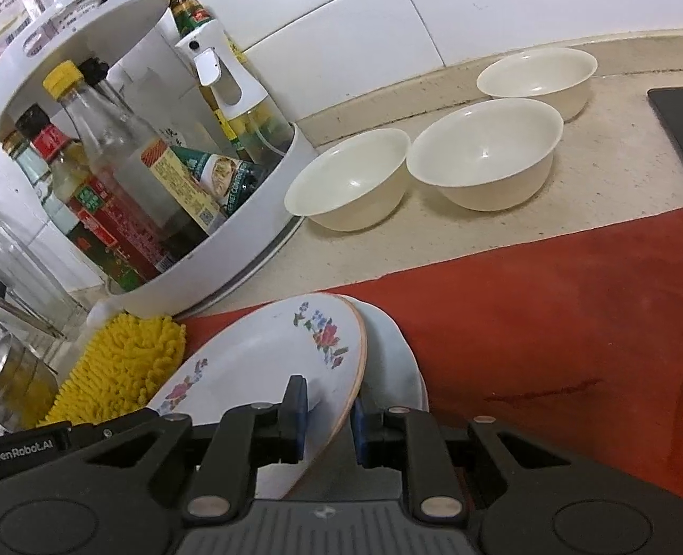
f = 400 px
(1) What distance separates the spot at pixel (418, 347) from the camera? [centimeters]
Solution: about 21.4cm
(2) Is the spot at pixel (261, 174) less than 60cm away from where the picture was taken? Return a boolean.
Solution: true
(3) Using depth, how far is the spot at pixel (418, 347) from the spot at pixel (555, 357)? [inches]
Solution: about 3.0in
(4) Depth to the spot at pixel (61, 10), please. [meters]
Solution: about 0.216m
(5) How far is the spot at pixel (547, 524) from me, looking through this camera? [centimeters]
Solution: about 4.7cm
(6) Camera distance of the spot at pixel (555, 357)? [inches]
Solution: about 6.6in
